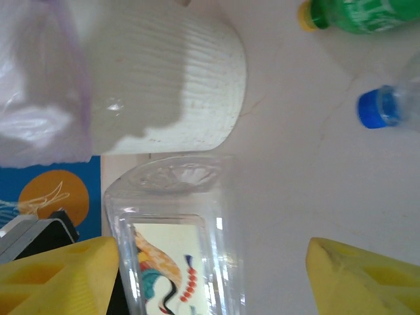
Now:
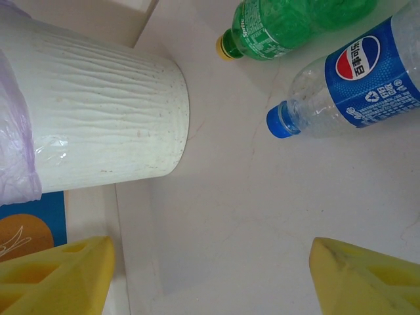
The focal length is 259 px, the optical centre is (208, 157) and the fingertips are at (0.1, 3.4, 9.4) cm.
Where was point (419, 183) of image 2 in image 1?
out of view
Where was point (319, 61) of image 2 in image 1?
out of view
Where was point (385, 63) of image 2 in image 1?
out of view
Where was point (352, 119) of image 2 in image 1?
out of view
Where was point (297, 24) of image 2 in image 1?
out of view
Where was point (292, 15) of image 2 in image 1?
out of view
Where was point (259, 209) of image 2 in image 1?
[320, 201]
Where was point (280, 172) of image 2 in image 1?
[354, 165]
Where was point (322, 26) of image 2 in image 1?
out of view
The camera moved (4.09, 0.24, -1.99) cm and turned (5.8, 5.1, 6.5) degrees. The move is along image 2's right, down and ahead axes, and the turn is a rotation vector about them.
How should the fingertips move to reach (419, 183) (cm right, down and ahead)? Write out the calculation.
Same point in image 1: out of view, so can't triangulate
Depth by eye ≈ 17.5 cm
Right of the camera = (x - centre x) × depth / focal length = (419 - 208) × 17.5 / 259 = 14.3 cm
Down from the camera = (y - centre y) × depth / focal length = (183 - 157) × 17.5 / 259 = 1.8 cm
From the fingertips = (right, down, depth) - fingertips = (14.3, 1.8, 17.5) - (0.1, 3.4, 9.4) = (14.2, -1.6, 8.1) cm
Is that point where the fingertips would close? no
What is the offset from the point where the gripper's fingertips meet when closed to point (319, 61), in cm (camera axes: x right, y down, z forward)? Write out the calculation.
Same point in image 1: out of view, so can't triangulate
Depth by eye ≈ 18.0 cm
Right of the camera ≈ 7.8 cm
Down from the camera ≈ -6.8 cm
From the fingertips = (right, down, depth) - fingertips = (7.8, -6.8, 18.0) - (0.1, 3.4, 9.4) = (7.7, -10.2, 8.6) cm
Is that point where the fingertips would close? no
